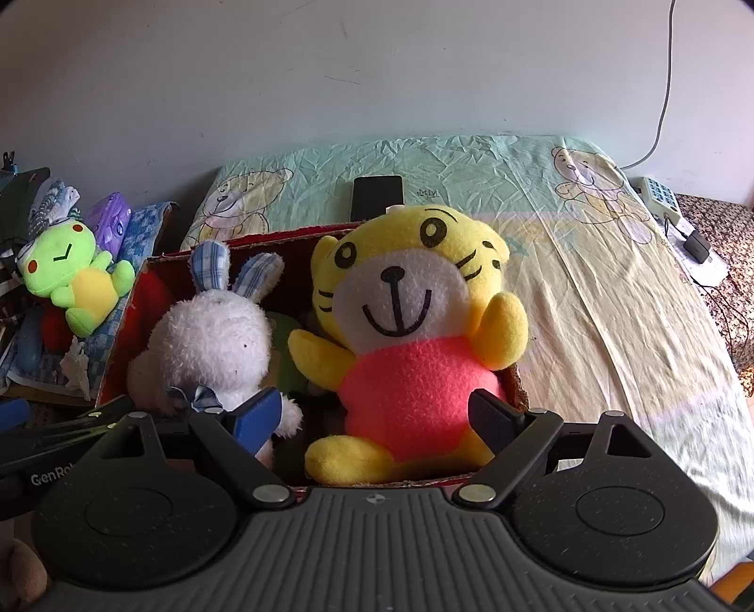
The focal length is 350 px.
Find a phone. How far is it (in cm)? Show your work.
Pixel: (377, 195)
Endpoints: (351, 199), (403, 197)
Apparent size = sqrt((403 - 351)**2 + (199 - 197)**2) = 52 px
Physical size ~ 7.3 cm
Depth = focal length * physical size / apparent size = 350 * 7.3 / 52 = 49.1 cm
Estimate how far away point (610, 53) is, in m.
0.42
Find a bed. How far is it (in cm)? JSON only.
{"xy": [612, 301], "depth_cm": 35.2}
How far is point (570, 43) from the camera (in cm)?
41.9
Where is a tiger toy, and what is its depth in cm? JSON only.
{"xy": [414, 339], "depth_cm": 18.1}
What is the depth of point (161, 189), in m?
0.62
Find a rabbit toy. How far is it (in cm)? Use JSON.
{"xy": [212, 339], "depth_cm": 16.7}
